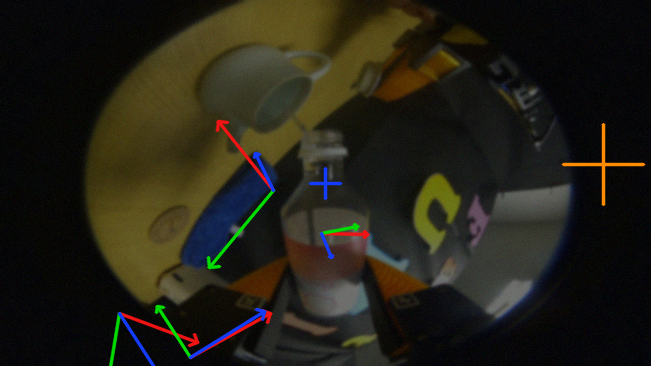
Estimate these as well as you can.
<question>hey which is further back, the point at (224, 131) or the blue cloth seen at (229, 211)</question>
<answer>the blue cloth seen at (229, 211)</answer>
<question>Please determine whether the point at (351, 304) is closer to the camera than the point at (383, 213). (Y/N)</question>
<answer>Y</answer>
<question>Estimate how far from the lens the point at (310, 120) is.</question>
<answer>42.2 cm</answer>
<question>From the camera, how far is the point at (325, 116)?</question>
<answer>49.7 cm</answer>
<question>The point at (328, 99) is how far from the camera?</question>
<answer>37.4 cm</answer>
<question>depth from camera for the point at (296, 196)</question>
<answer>9.5 cm</answer>
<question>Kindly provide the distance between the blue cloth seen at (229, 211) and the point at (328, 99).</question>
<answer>40.1 cm</answer>
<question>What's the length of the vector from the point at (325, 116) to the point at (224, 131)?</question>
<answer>40.0 cm</answer>
